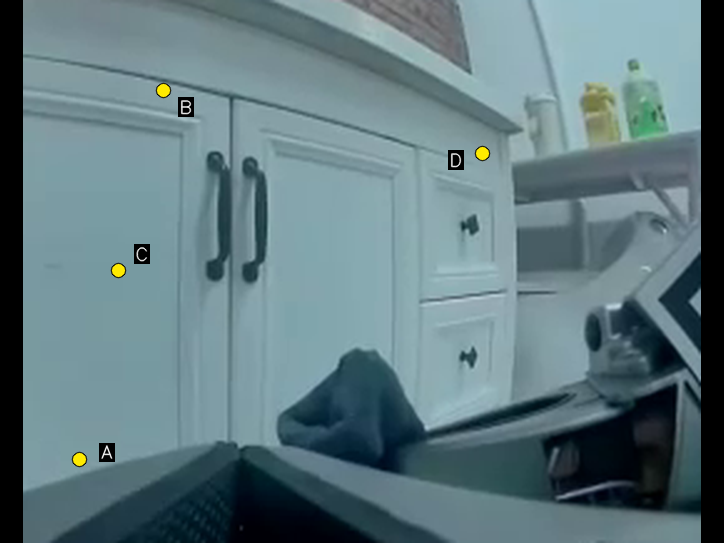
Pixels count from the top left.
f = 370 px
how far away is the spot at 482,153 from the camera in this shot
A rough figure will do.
79 cm.
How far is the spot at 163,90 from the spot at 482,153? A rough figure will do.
65 cm.
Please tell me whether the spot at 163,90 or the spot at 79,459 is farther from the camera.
The spot at 163,90.
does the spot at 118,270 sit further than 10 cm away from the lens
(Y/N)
Y.
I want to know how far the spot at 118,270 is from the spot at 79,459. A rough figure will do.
19 cm.
